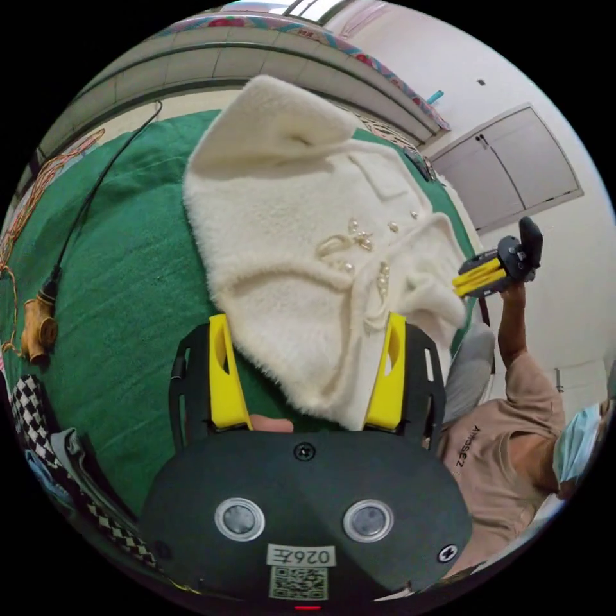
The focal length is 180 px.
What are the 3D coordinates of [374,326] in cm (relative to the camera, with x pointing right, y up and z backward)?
(7.7, -1.5, -21.0)

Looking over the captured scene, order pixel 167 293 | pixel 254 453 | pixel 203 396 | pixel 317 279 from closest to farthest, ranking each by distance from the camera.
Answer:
pixel 254 453 → pixel 203 396 → pixel 167 293 → pixel 317 279

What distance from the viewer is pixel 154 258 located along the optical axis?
0.130 metres

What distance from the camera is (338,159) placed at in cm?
24.3

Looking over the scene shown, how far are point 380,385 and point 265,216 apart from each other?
18.4 centimetres

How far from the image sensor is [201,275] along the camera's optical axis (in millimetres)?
149

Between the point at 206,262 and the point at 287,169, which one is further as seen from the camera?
the point at 287,169

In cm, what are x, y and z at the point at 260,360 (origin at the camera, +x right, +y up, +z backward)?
(-4.4, -4.0, -15.0)

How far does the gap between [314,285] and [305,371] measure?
8.7 centimetres

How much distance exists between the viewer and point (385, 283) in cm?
23.7

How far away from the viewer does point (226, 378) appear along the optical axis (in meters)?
0.075

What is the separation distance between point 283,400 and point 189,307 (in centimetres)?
12.4

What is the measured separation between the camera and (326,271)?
19.1cm

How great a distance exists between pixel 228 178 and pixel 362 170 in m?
0.251

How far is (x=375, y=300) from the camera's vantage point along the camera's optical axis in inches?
8.89

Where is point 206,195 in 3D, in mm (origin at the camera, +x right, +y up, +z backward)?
(-106, 121, -142)

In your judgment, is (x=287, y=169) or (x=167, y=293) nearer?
(x=167, y=293)

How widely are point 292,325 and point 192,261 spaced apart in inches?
4.59

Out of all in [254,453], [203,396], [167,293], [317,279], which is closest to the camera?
[254,453]

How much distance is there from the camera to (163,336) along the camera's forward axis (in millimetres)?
127

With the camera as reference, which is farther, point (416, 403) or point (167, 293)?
point (167, 293)

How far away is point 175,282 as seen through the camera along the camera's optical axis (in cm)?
13.8

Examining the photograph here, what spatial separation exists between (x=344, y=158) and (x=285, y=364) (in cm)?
34.9
